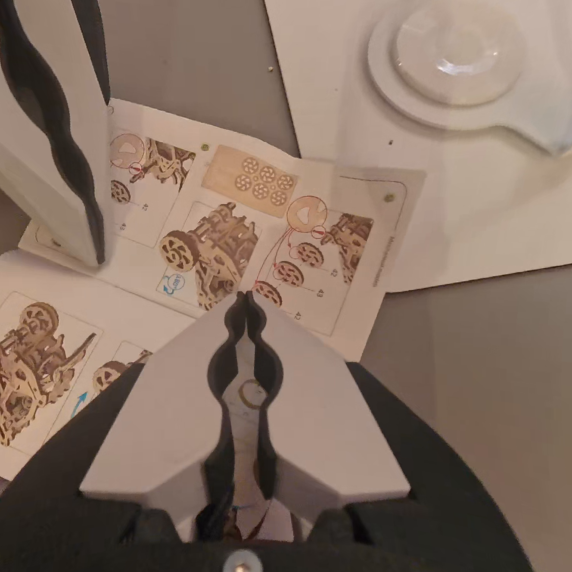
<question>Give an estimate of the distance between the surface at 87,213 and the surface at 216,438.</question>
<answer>Approximately 11.3 cm</answer>
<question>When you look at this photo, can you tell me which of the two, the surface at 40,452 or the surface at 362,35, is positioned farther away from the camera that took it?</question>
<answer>The surface at 362,35</answer>
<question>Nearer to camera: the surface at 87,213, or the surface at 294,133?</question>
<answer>The surface at 87,213</answer>
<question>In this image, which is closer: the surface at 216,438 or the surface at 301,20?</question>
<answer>The surface at 216,438</answer>
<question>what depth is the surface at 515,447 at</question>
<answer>Approximately 14.1 cm</answer>
